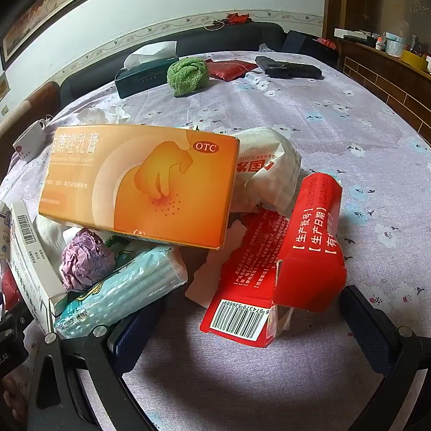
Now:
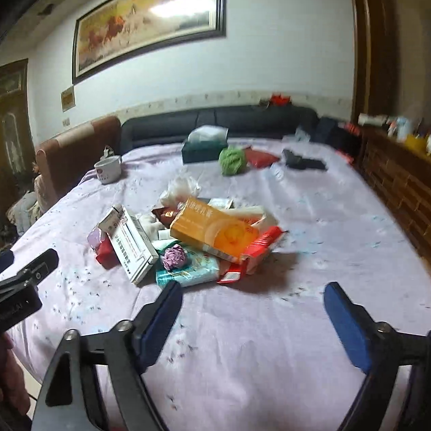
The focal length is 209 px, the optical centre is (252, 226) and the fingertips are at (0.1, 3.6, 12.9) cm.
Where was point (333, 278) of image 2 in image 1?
[413, 264]
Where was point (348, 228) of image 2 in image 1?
[394, 161]
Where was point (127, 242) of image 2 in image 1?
[23, 270]
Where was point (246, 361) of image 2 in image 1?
out of view
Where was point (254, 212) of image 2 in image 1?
[256, 143]
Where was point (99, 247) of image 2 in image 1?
[3, 287]
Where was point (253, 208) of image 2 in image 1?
[248, 135]
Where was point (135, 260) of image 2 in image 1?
[39, 307]
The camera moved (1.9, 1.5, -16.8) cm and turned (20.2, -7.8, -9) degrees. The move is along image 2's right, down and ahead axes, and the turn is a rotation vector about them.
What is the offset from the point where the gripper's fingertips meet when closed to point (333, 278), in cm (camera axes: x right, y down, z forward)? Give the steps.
In image 1: (413, 264)
Lens distortion: too large to triangulate
Depth by eye ≈ 25.2 cm
Right of the camera ≈ 10.5 cm
Down from the camera ≈ 6.7 cm
From the fingertips = (right, down, depth) - fingertips = (10.5, 6.7, 25.2) - (0.1, 3.6, 12.9) = (10.4, 3.1, 12.3) cm
Between the fingers? no
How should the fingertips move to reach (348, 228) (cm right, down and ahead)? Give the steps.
In image 1: (394, 161)
Lens distortion: too large to triangulate
Depth by eye ≈ 33.7 cm
Right of the camera ≈ 16.6 cm
Down from the camera ≈ 0.2 cm
From the fingertips = (right, down, depth) - fingertips = (16.6, 0.2, 33.7) - (0.1, 3.6, 12.9) = (16.5, -3.4, 20.8) cm
Between the fingers? no
